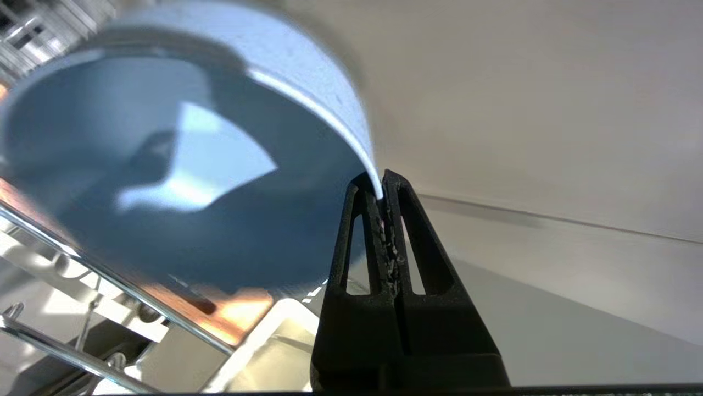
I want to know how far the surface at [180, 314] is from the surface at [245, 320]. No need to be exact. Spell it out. four centimetres
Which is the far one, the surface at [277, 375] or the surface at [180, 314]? the surface at [277, 375]
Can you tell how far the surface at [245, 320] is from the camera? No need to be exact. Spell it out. twenty-four centimetres
